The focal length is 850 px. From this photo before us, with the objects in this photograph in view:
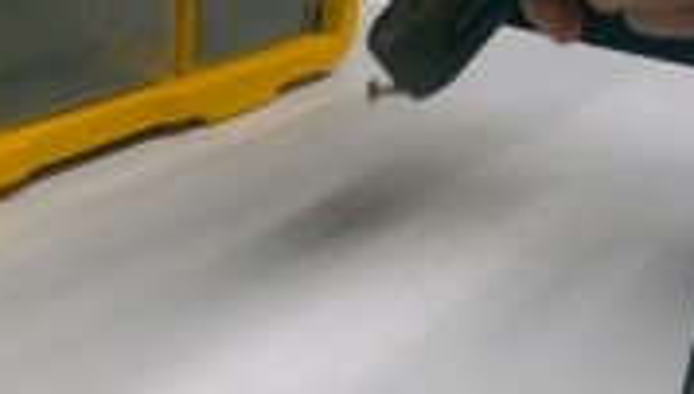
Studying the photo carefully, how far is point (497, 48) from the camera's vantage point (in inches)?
23.18

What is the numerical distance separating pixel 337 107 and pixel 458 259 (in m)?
0.154

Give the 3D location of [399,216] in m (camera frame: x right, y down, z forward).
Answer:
(0.020, 0.008, 0.358)

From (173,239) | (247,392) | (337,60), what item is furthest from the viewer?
(337,60)

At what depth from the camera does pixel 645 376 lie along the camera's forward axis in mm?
283

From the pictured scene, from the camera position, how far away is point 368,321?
287 millimetres

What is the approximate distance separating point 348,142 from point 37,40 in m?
0.159

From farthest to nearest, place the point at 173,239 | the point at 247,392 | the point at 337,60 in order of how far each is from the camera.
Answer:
the point at 337,60, the point at 173,239, the point at 247,392

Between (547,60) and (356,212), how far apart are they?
269mm

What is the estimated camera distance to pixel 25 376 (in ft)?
0.768

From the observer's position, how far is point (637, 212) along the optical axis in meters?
0.389

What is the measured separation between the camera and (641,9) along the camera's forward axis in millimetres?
318

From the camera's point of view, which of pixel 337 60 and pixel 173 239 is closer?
pixel 173 239

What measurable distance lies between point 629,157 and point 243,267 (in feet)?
0.738

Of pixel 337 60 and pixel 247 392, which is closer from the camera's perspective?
pixel 247 392

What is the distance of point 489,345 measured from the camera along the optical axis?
0.286 m

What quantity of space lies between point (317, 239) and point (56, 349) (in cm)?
11.7

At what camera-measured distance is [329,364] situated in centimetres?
26.2

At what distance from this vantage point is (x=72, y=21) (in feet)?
1.114

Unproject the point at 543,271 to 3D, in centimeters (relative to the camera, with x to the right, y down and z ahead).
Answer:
(7.2, 2.8, 33.4)

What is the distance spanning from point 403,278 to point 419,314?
0.022 metres

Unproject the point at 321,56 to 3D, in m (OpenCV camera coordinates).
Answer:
(-0.016, -0.078, 0.485)
